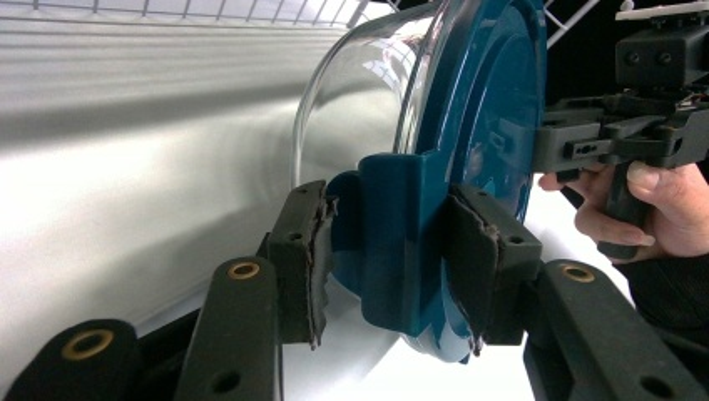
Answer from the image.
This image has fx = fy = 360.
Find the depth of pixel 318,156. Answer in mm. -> 160 mm
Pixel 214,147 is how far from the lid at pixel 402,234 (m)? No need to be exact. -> 0.13 m
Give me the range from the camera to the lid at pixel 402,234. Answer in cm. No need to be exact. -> 10 cm
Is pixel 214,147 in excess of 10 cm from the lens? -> yes
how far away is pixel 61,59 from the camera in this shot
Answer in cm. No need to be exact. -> 17 cm
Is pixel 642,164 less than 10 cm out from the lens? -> no
